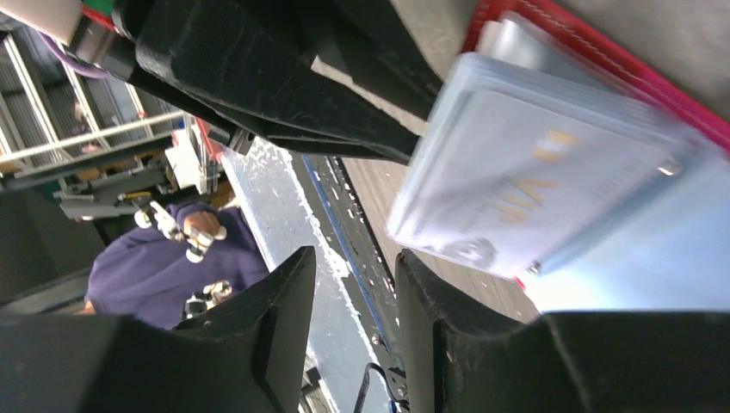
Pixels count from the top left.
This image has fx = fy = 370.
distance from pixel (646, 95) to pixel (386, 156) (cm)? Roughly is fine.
9 cm.
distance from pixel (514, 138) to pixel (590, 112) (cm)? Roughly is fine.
2 cm.
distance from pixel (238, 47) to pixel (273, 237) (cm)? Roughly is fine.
57 cm.
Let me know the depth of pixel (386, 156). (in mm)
158 mm.
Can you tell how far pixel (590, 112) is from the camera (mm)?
99 mm.
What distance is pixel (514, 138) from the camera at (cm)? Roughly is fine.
11 cm.
